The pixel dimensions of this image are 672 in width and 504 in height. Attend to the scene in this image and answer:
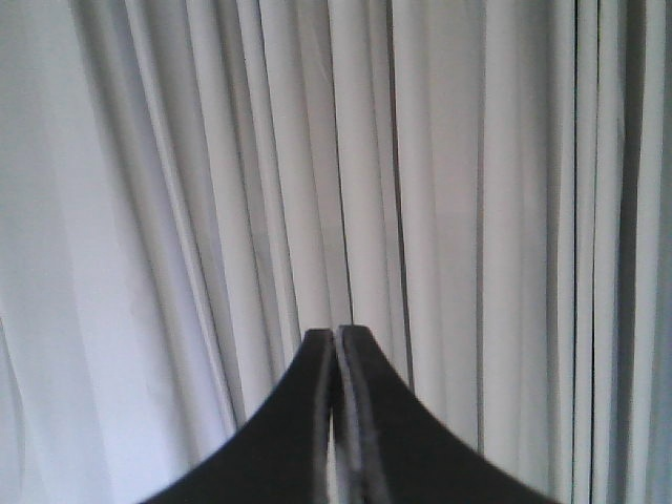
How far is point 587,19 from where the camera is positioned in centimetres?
84.4

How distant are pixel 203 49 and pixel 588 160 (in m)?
0.68

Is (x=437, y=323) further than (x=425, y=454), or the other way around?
(x=437, y=323)

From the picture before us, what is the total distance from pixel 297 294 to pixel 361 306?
0.415 ft

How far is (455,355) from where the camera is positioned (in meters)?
1.06

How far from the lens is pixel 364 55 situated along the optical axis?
858 millimetres

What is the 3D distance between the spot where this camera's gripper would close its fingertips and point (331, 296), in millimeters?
921

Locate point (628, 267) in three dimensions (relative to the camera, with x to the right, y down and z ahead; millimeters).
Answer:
(528, 60, 958)

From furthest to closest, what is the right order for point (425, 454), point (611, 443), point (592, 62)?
point (611, 443), point (592, 62), point (425, 454)

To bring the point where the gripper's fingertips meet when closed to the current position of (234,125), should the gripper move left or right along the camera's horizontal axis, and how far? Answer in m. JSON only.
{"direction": "left", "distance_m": 0.184}

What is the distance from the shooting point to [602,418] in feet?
3.34

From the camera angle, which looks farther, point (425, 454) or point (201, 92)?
point (201, 92)

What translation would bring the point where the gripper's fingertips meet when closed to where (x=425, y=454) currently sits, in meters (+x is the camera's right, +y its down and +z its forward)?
(0.012, -0.001, -0.051)

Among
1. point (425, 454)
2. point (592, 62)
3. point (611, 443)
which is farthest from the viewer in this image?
point (611, 443)

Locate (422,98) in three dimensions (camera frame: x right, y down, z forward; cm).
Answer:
(14.4, -23.1, 88.6)

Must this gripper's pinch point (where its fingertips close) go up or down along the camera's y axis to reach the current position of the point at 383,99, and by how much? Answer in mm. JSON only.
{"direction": "up", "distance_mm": 266}

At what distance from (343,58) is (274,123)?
15.9cm

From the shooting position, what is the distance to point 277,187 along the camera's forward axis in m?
0.94

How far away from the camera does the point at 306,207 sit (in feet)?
3.08

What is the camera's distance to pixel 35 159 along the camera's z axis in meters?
0.90

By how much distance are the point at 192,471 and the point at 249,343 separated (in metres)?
1.02

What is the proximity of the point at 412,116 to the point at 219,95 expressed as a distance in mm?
330

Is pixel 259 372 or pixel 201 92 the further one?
pixel 259 372

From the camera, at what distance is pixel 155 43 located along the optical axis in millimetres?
882

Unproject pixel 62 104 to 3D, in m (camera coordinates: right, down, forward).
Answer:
(-0.459, -0.217, 0.877)

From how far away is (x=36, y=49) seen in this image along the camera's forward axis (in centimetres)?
85.7

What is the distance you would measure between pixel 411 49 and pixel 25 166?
68.2 centimetres
